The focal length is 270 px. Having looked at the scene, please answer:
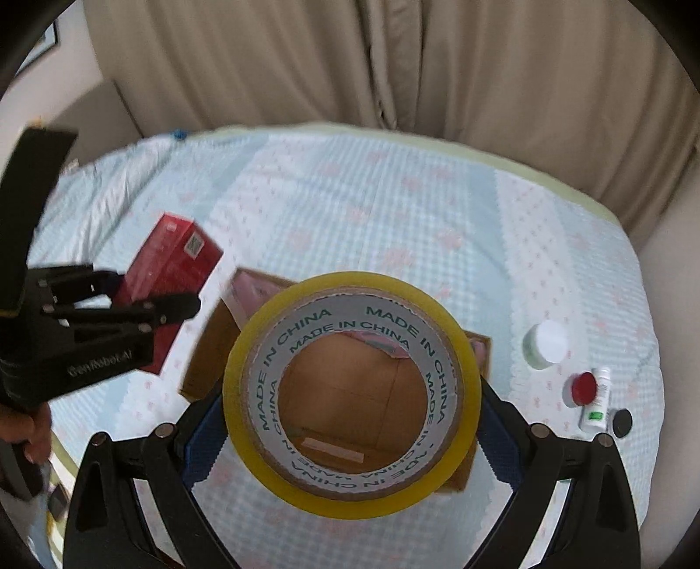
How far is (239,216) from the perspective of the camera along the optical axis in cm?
47.3

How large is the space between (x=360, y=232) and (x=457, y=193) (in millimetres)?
221

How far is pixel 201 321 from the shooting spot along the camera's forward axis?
375 mm

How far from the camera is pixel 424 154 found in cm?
53.6

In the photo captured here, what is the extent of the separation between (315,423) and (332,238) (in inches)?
11.13

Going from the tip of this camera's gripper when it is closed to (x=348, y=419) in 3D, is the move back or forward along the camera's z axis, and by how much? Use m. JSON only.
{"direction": "forward", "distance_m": 0.171}

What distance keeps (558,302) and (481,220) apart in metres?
0.204

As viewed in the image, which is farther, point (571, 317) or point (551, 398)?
point (571, 317)

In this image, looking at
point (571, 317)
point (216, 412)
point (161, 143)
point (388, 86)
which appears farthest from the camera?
point (161, 143)

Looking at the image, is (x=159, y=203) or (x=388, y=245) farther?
(x=159, y=203)

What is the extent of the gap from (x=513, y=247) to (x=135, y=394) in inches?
27.61

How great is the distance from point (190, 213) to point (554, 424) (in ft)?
2.548

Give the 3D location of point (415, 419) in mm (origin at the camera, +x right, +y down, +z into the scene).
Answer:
(79, 149, 291)

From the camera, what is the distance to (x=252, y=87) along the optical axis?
1.903 feet

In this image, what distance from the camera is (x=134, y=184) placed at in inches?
21.53

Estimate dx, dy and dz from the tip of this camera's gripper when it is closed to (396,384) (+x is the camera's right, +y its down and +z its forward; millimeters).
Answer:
(56, 74, 188)

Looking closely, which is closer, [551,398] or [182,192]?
[551,398]

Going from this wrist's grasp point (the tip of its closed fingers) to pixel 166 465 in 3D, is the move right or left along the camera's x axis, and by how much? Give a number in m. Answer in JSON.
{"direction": "left", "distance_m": 0.052}

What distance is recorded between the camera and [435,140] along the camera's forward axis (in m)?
0.564

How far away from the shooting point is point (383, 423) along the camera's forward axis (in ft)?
0.959

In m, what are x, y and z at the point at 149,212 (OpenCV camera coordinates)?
(-0.507, -0.209, 0.514)

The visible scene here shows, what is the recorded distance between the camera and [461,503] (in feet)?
0.793

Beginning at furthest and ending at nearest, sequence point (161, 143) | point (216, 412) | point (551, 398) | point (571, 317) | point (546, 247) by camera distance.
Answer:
point (161, 143), point (546, 247), point (571, 317), point (551, 398), point (216, 412)

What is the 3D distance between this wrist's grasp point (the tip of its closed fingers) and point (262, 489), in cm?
27.3

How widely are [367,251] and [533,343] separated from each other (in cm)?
29.0

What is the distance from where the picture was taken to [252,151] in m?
0.583

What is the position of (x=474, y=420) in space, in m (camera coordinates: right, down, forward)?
(0.046, 0.046, 0.084)
